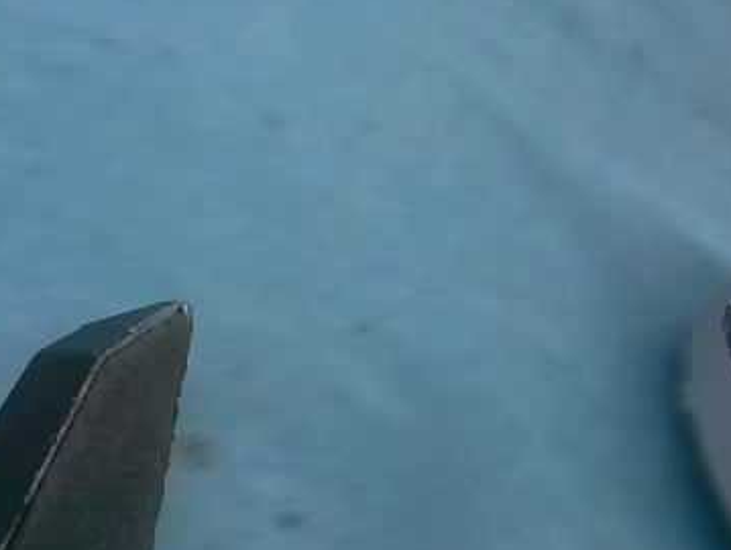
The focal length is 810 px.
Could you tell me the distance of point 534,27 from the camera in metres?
0.23

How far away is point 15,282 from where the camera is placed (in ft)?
0.38

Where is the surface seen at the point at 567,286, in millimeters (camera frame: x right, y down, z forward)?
(43, 3, 170)

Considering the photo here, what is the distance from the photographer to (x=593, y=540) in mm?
138

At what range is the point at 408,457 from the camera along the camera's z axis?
0.13m

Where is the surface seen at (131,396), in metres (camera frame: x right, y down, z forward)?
(-0.025, 0.013, 0.088)

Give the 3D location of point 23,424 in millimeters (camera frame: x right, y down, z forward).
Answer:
(-30, 13, 72)

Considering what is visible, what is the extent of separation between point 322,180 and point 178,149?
0.093ft

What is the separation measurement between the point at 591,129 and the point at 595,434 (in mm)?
92

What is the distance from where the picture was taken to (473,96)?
0.638 feet

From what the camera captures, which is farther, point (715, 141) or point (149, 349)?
point (715, 141)

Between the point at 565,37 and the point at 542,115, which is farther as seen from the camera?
the point at 565,37

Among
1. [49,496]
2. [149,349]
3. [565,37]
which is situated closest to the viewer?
[49,496]

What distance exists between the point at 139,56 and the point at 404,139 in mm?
57

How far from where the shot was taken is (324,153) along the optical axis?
0.526ft

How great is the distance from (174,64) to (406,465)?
0.09 metres

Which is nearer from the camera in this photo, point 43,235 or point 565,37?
point 43,235

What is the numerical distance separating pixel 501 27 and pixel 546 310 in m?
0.09

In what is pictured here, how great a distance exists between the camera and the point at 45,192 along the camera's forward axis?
12.8 cm

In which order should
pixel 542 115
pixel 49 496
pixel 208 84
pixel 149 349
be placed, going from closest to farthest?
pixel 49 496
pixel 149 349
pixel 208 84
pixel 542 115

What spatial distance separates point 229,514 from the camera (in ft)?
0.37

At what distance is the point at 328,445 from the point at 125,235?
4.7cm

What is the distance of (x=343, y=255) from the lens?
0.15 meters
